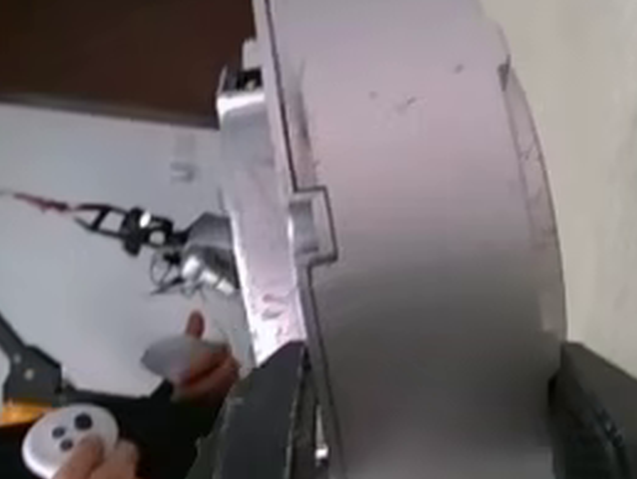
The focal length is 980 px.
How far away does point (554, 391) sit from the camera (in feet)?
0.32

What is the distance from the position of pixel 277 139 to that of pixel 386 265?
1.7cm

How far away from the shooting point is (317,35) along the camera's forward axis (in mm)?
103

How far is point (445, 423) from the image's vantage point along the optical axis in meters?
0.10

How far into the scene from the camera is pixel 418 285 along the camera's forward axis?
94 mm

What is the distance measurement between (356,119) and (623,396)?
0.117 ft

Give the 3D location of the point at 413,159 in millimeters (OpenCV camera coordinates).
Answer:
(9, -8, 95)

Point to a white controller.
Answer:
(75, 440)

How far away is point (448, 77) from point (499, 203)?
0.01m

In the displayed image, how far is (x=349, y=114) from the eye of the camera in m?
0.10

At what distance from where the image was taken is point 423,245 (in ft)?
0.31

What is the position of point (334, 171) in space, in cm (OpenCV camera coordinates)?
(0.2, -0.7, 9.5)

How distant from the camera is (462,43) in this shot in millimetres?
101

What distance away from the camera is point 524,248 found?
94mm
